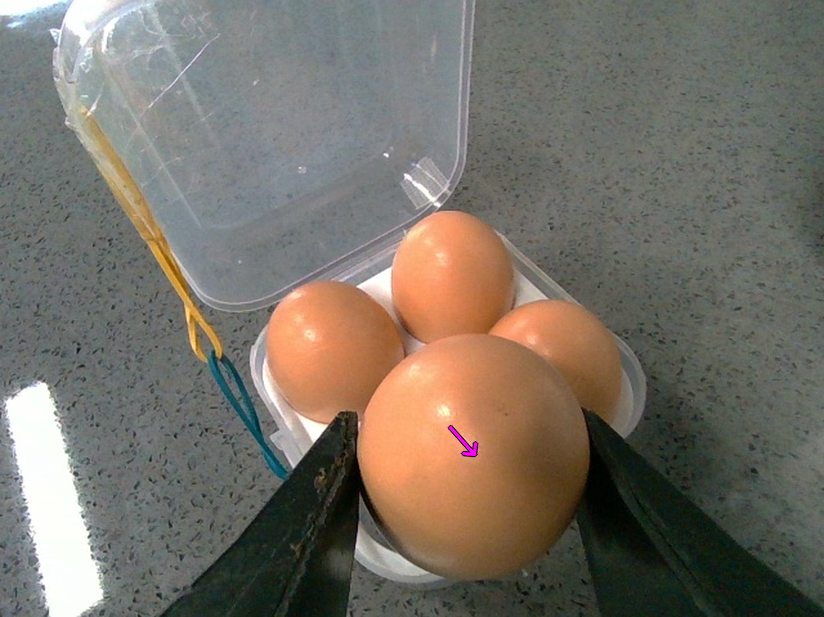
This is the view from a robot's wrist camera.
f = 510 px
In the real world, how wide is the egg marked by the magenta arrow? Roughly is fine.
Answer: 4cm
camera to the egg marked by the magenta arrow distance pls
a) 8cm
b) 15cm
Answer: a
